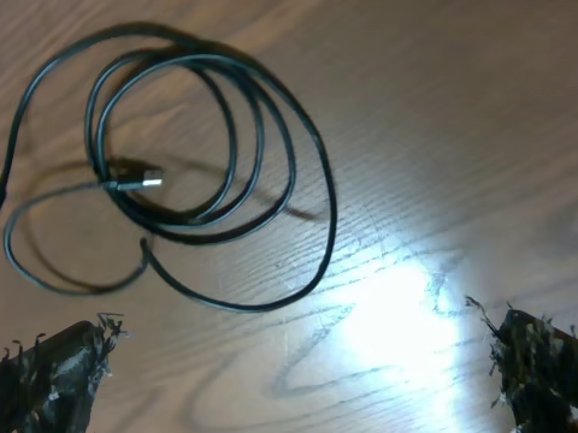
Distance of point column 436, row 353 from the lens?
Close to 289mm.
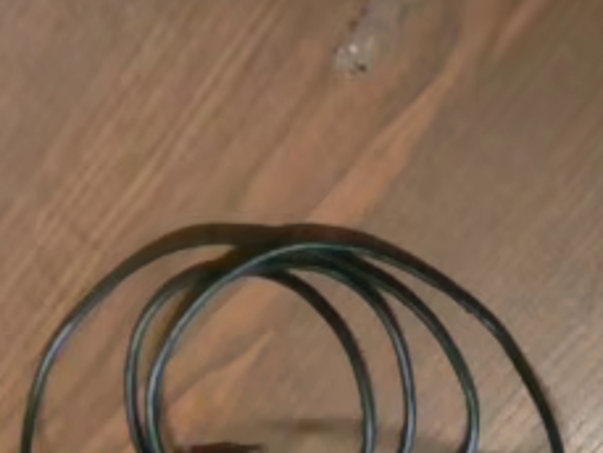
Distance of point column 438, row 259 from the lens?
Close to 325mm.
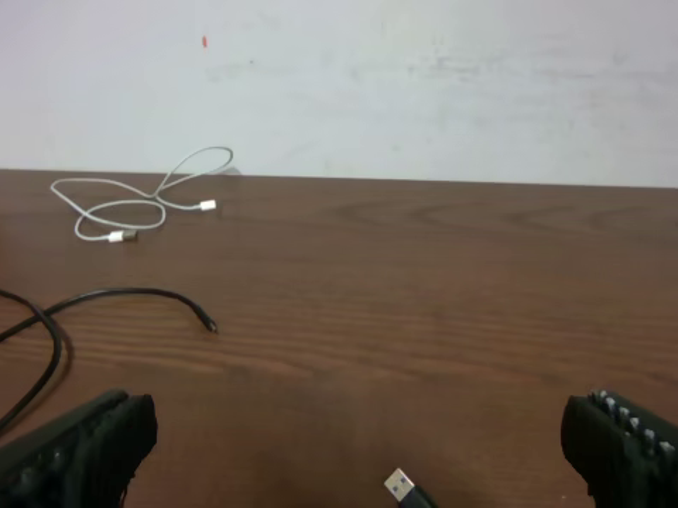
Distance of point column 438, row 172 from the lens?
Close to 602mm.
